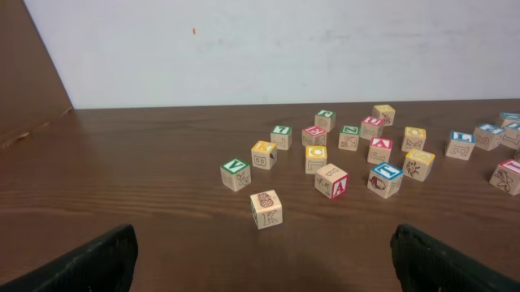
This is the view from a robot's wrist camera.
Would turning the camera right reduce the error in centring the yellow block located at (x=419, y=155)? Yes
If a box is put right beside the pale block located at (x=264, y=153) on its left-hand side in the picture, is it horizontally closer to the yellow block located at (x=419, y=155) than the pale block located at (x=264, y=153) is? No
